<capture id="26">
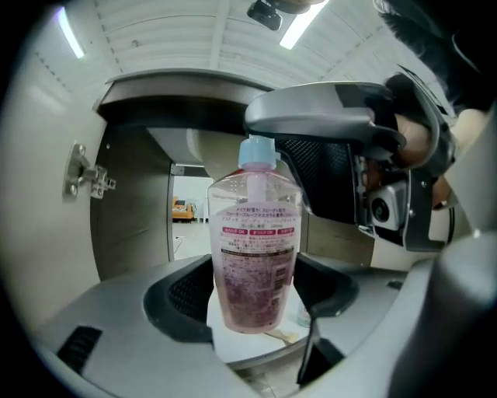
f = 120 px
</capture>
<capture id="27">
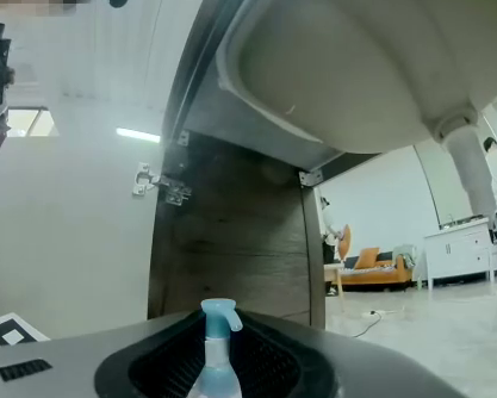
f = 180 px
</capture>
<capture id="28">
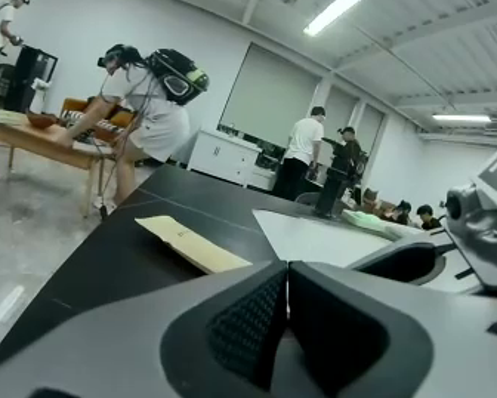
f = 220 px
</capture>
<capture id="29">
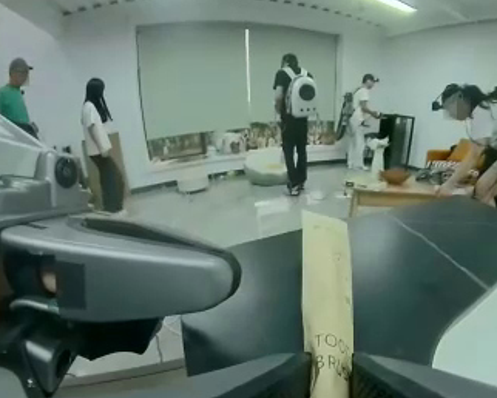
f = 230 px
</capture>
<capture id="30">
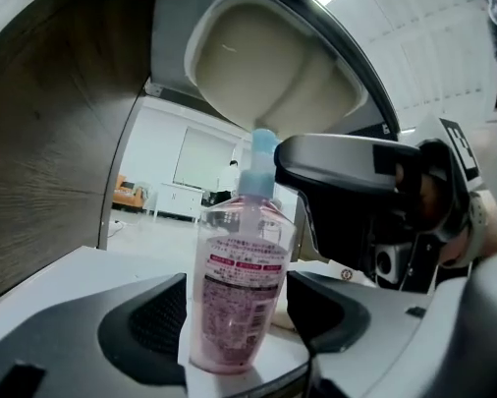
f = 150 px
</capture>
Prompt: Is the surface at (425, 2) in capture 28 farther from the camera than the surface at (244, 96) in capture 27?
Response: yes

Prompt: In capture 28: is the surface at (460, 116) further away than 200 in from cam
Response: no

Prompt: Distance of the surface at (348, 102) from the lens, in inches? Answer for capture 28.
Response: 154.6 in

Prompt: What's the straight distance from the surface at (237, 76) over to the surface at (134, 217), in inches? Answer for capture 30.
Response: 106.1 in

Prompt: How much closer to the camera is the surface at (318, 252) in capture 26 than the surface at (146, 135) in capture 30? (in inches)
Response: 98.7 in

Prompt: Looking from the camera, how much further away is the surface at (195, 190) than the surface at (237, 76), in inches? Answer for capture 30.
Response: 117.2 in

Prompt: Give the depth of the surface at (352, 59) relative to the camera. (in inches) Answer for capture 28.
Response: 114.0 in

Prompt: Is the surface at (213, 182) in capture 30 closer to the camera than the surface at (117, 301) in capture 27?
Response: no

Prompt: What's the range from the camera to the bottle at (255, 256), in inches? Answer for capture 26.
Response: 3.0 in

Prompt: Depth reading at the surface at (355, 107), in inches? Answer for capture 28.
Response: 155.9 in

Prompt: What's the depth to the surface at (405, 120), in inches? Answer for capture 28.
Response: 153.2 in

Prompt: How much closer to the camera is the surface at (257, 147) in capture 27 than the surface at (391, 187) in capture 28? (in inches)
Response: 148.7 in

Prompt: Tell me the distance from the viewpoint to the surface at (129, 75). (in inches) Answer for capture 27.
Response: 76.4 in

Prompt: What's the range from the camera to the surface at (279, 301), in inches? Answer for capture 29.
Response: 6.2 in

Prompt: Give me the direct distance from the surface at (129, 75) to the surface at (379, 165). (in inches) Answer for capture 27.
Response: 181.1 in

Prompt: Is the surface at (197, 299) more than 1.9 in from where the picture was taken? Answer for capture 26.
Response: yes

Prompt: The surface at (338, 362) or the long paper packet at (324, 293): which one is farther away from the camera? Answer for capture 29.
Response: the long paper packet at (324, 293)

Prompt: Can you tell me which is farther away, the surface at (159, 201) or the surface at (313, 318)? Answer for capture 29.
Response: the surface at (159, 201)

